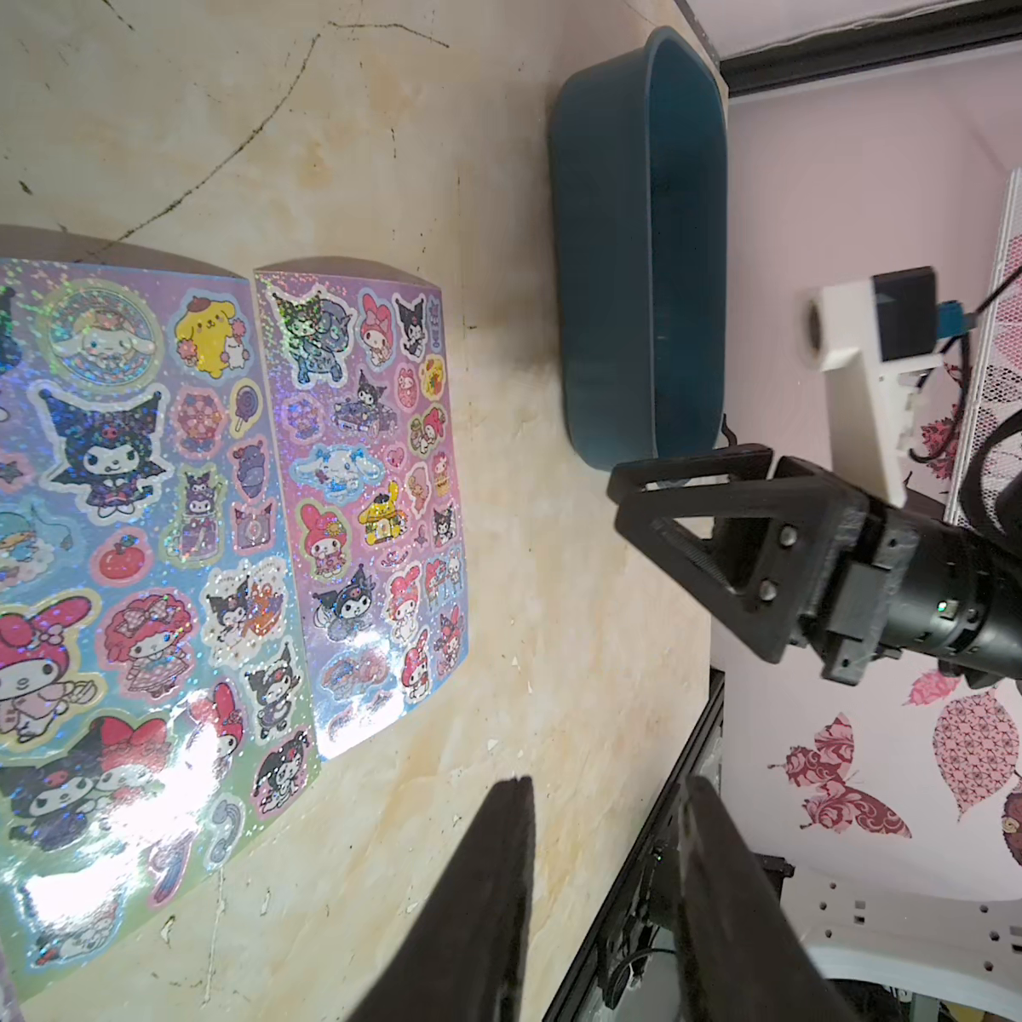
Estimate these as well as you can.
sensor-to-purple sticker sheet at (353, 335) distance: 0.207 metres
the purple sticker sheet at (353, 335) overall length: 0.167 metres
